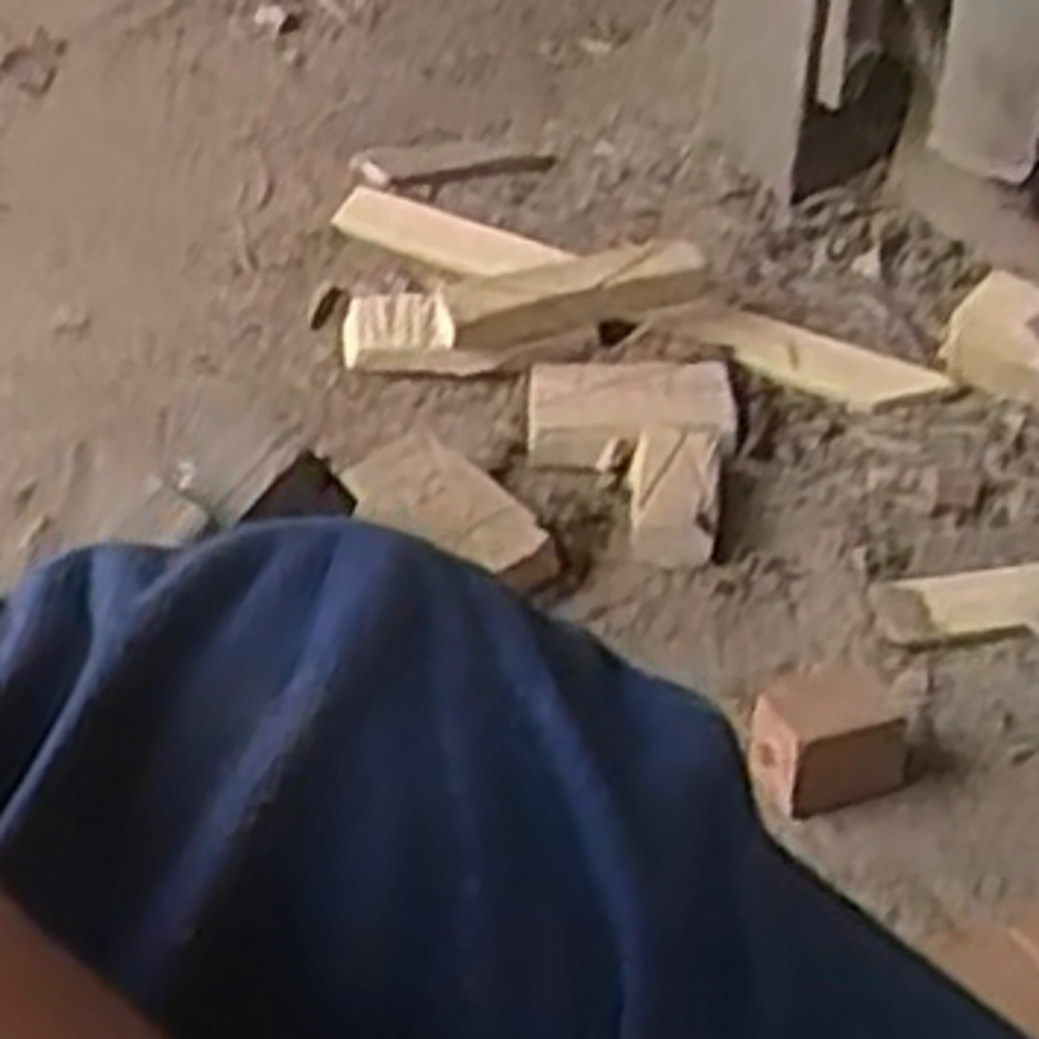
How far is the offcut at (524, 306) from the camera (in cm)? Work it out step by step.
Edge pixels: (343, 349), (708, 281)
Physical size ~ 17.8 cm
Size in the image = sqrt((708 - 343)**2 + (349 - 281)**2) = 371 px
Focal length ~ 1900 px
Distance from the camera = focal length * physical size / size in the image = 1900 * 17.8 / 371 = 91.2 cm
